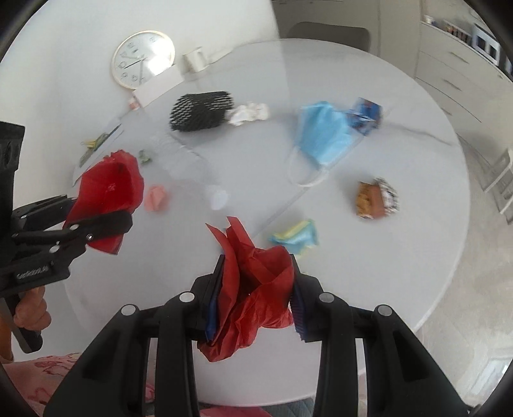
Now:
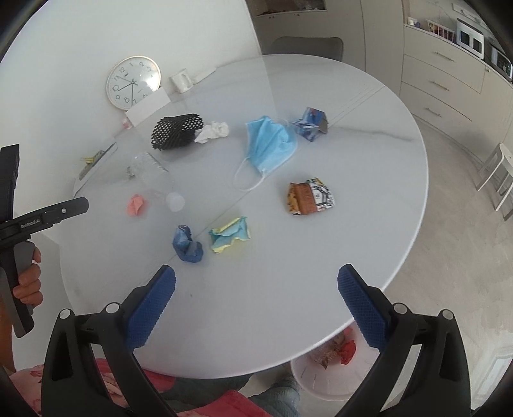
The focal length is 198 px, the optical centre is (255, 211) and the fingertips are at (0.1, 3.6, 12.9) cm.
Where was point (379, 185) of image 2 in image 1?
[434, 190]
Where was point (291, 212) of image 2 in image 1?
[360, 215]
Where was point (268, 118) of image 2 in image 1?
[329, 105]
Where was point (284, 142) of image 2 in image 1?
[344, 134]
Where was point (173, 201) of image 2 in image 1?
[216, 197]
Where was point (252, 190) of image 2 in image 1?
[312, 186]
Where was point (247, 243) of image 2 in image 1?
[316, 252]
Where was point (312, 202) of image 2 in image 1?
[382, 205]
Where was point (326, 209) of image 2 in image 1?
[393, 213]
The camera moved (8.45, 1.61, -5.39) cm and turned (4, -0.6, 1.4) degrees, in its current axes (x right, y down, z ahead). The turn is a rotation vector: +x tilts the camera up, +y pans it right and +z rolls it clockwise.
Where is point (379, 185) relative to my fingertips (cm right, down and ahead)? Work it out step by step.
In image 1: (434, 190)
Lens distortion: too large to triangulate
Depth by eye ≈ 26.4 cm
Right of the camera ≈ 19.2 cm
Down from the camera ≈ -4.0 cm
Offset = (right, down, depth) - fingertips = (19.2, -4.0, 26.4) - (0.1, 3.6, 12.9) = (19.1, -7.6, 13.5) cm
Between the fingers? no
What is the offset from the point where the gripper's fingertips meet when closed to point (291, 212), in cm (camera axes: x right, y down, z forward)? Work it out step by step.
In image 1: (360, 215)
Lens distortion: too large to triangulate
Depth by eye ≈ 27.2 cm
Right of the camera = (x - centre x) * depth / focal length = (291 - 255) * 27.2 / 198 = 4.9 cm
Down from the camera = (y - centre y) * depth / focal length = (212 - 211) * 27.2 / 198 = 0.1 cm
Offset = (right, down, depth) - fingertips = (4.9, 0.1, 27.2) - (0.1, 3.6, 12.9) = (4.8, -3.5, 14.3) cm
Between the fingers? no
